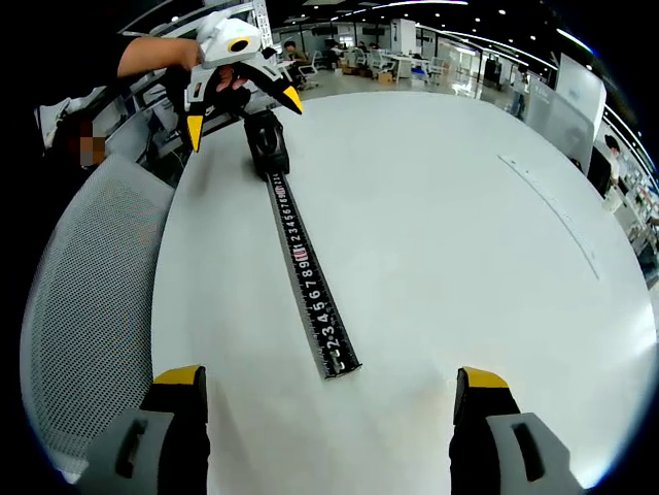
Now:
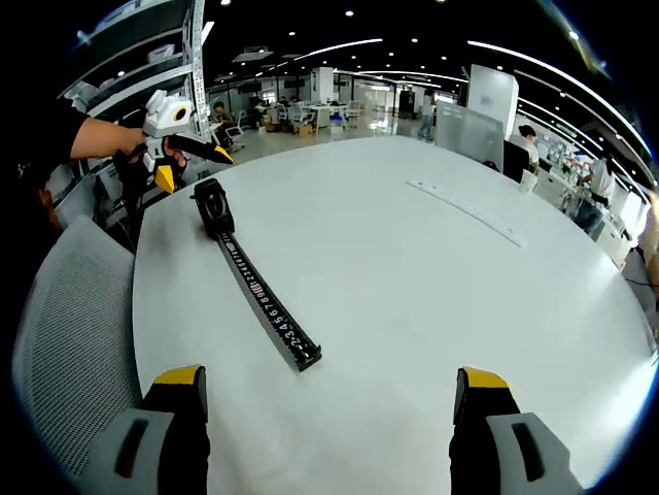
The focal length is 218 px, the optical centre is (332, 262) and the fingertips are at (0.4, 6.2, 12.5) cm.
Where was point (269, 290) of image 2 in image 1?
[315, 261]
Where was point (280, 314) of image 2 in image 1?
[323, 298]
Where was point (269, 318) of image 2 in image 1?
[307, 300]
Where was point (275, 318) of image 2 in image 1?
[315, 302]
